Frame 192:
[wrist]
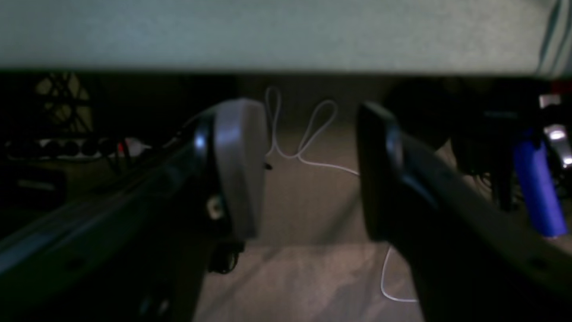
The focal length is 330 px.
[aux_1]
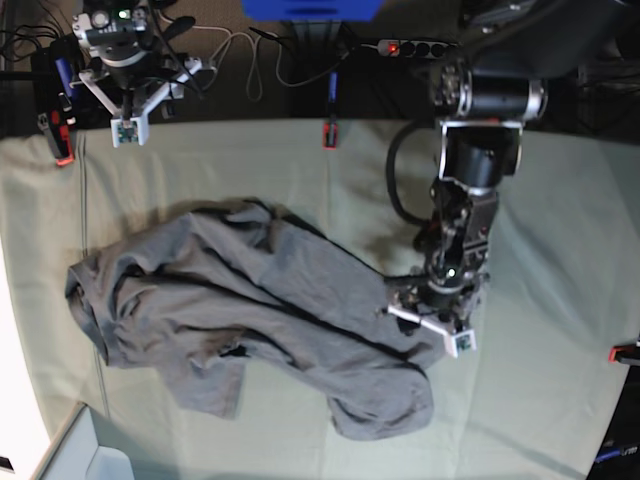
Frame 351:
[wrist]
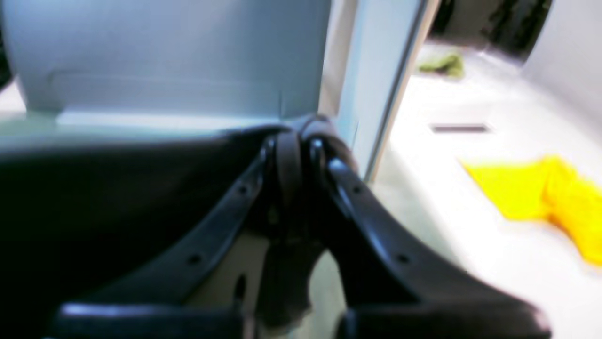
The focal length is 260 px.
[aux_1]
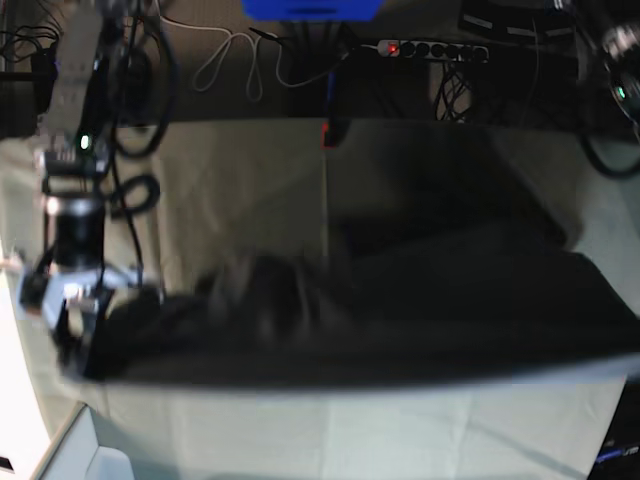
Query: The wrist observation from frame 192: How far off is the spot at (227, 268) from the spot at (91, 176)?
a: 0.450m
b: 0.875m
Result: a
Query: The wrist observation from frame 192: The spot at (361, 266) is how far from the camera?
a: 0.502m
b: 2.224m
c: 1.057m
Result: c
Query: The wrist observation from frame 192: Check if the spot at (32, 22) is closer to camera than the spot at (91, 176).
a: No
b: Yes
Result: b
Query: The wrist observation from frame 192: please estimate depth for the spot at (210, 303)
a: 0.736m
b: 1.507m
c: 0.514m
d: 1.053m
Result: d
